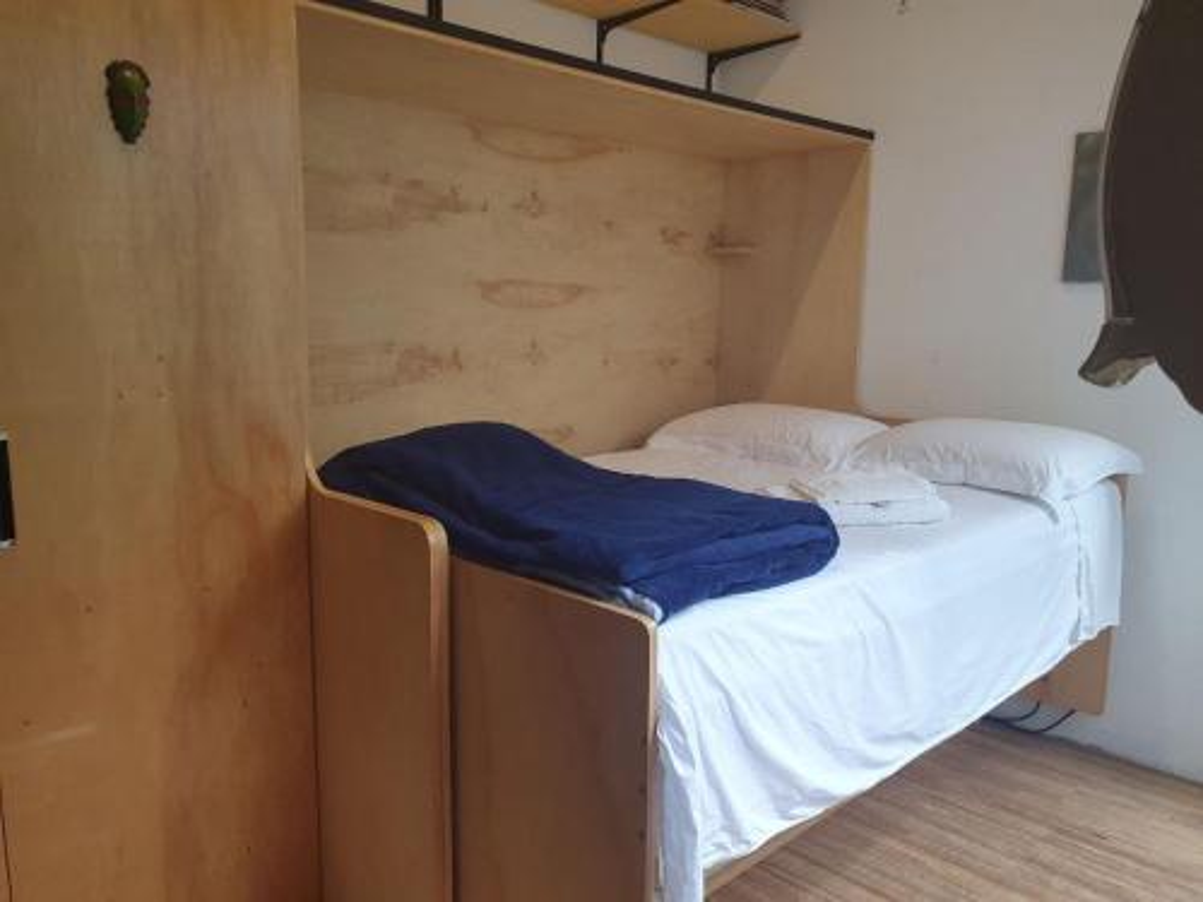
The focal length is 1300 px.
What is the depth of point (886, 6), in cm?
359.3
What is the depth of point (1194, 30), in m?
1.348
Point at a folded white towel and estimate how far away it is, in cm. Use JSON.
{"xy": [862, 487], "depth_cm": 286.1}
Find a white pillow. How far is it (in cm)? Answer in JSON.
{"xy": [999, 455], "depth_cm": 308.6}
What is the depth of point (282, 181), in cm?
230.4
